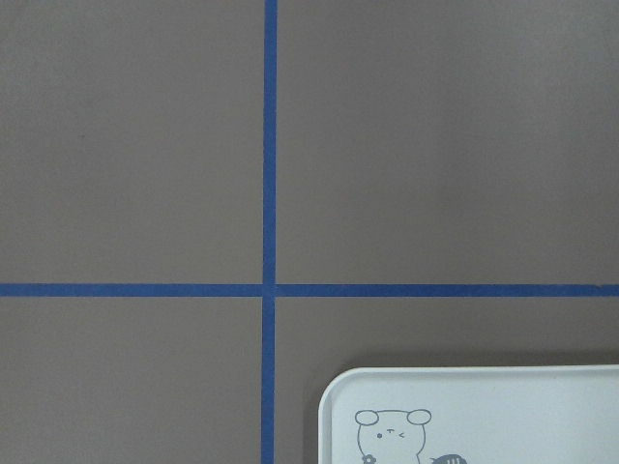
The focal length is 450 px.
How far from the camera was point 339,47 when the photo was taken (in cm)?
35.9

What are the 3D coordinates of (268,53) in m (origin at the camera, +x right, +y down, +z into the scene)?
(-0.033, -0.143, 0.356)

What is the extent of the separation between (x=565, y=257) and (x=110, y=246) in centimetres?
35.9

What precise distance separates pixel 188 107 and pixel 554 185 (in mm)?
300

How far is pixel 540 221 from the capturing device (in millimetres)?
363

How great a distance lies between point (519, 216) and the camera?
1.187 feet

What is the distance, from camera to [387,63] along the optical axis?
0.361m

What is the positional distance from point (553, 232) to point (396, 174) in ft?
0.448

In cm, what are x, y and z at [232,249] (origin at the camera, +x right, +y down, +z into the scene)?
(-6.0, 1.2, 34.9)

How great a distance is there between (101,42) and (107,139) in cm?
7.7

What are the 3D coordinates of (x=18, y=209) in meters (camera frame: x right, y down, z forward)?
(-0.222, -0.019, 0.343)

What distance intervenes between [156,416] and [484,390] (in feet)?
0.834

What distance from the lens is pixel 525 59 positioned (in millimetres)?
366

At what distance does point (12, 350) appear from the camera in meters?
0.339

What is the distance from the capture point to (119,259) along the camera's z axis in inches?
13.59

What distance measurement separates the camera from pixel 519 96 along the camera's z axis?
14.37 inches

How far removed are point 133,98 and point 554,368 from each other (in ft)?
1.269

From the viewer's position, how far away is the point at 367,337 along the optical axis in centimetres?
35.2
